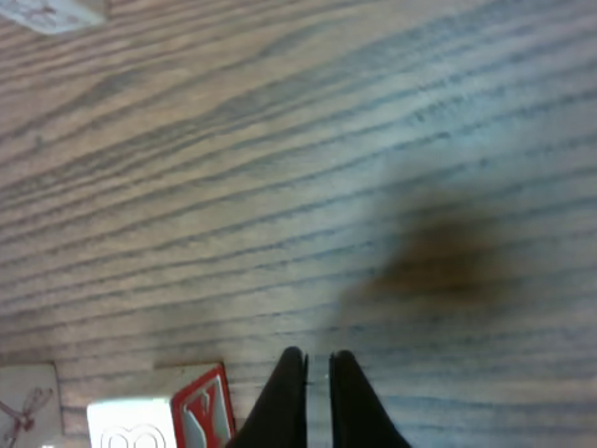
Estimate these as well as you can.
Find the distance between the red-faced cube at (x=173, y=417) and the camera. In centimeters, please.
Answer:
11.8 cm or so.
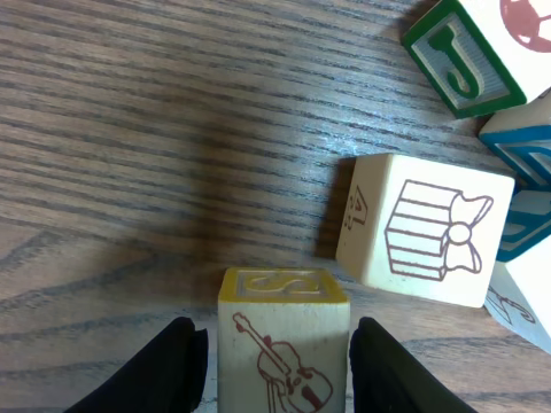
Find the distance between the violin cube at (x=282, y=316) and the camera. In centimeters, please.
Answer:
8.1 cm or so.
